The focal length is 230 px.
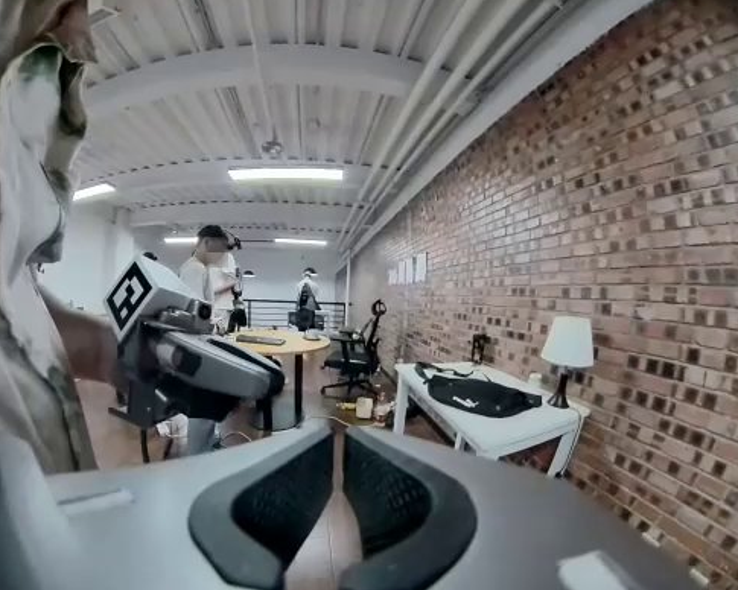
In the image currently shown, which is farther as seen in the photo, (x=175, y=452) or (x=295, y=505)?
(x=175, y=452)

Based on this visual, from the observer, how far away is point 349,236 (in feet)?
16.058

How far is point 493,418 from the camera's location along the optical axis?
0.685 meters

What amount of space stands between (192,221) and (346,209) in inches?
128.38

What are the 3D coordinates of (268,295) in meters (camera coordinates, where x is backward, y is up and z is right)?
(-4.772, 0.007, -2.212)

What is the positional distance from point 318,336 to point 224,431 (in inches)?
46.27

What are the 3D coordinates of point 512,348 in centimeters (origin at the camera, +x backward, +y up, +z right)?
(-119.2, -29.0, 81.7)

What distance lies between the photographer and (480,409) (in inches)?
28.55

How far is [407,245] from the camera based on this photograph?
2.842m

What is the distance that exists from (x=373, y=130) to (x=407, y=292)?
1.898 meters

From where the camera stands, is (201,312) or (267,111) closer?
(201,312)

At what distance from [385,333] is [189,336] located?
3362mm

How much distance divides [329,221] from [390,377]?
10.538 ft

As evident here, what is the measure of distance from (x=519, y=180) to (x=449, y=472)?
61.93 inches

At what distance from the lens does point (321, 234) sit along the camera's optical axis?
4.963 metres

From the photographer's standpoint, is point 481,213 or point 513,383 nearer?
point 513,383

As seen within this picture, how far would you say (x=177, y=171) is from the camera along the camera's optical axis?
8.173ft

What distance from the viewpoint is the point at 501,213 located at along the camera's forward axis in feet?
4.364

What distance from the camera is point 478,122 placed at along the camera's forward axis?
1.467m

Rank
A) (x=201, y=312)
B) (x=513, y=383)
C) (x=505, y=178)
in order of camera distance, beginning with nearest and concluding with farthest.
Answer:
(x=201, y=312) < (x=513, y=383) < (x=505, y=178)

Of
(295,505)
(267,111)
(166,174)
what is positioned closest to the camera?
(295,505)

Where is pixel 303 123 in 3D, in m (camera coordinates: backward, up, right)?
(-2.138, 1.871, -0.653)

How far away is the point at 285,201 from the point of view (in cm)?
427.2
